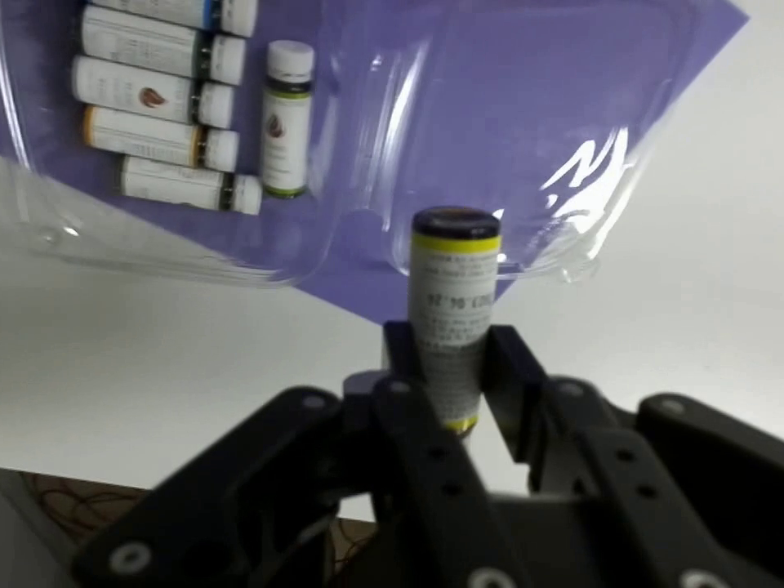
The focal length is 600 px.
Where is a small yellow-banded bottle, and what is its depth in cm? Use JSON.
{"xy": [455, 287], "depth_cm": 15.4}
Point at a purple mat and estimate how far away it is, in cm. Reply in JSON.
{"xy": [354, 287], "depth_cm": 39.1}
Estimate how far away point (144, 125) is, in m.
0.30
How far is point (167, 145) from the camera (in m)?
0.31
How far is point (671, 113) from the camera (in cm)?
31.7
